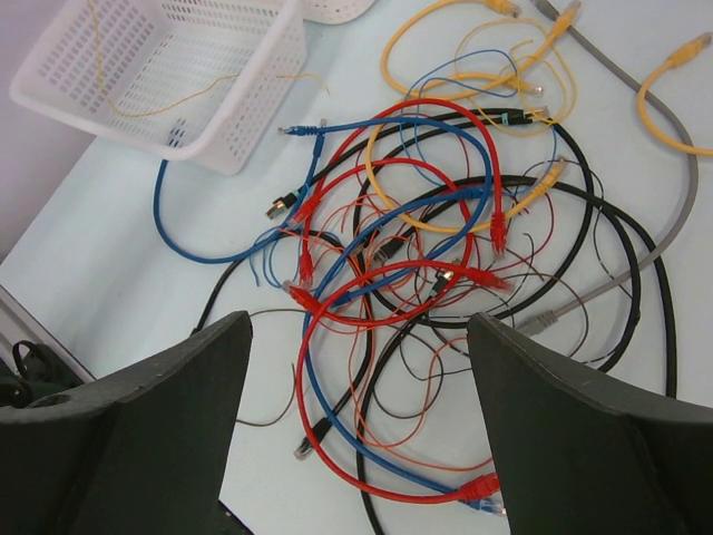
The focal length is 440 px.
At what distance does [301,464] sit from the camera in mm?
401

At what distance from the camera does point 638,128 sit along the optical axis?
408 millimetres

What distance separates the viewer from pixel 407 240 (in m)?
0.432

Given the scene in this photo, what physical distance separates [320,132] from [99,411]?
0.459m

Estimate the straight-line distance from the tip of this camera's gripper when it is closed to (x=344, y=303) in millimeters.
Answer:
287

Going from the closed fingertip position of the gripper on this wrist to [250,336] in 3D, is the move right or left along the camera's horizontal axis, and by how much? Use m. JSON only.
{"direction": "left", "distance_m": 0.037}

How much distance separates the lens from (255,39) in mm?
585

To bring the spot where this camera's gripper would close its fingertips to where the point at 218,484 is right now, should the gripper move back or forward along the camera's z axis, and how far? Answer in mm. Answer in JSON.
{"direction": "back", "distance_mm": 34}

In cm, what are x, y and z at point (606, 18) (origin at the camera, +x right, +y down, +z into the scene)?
(26.0, -26.7, 45.6)

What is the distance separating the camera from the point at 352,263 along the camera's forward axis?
1.440 ft

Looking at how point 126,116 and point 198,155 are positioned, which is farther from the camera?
point 126,116

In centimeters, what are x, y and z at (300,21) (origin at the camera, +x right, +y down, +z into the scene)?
(-6.9, -28.2, 49.0)

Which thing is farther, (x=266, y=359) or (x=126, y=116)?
(x=126, y=116)

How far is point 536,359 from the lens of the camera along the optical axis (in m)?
0.097

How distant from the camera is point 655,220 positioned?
1.240 feet

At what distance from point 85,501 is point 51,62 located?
0.692 metres

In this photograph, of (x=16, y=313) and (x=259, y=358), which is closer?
(x=259, y=358)

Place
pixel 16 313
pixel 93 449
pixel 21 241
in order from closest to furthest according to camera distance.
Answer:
pixel 93 449
pixel 16 313
pixel 21 241

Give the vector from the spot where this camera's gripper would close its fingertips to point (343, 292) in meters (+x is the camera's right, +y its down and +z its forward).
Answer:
(-0.015, 0.004, 0.257)

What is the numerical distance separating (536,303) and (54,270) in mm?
595

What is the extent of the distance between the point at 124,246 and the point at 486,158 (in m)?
0.448

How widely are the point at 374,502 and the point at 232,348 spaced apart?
1.007 feet

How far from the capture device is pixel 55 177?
652mm

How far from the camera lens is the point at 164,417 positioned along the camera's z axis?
8.5cm

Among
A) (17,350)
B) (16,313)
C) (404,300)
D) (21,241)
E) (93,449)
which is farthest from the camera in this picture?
(21,241)

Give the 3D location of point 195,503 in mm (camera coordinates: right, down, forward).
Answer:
(-39, 54, 100)

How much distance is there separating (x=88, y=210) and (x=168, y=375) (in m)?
0.609
